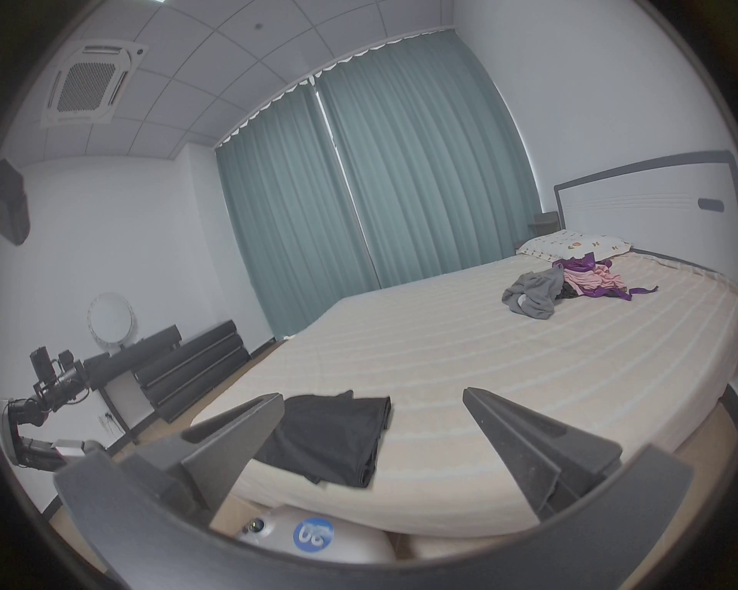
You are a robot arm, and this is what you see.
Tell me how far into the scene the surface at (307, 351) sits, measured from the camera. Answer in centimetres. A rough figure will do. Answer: 84 cm
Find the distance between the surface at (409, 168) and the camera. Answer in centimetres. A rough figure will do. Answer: 156 cm
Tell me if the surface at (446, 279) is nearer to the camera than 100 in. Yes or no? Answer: yes
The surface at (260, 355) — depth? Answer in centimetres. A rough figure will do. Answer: 213 cm
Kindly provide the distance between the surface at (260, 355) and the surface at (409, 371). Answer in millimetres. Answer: 2192 mm
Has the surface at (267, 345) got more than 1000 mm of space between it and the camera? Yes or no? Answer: yes
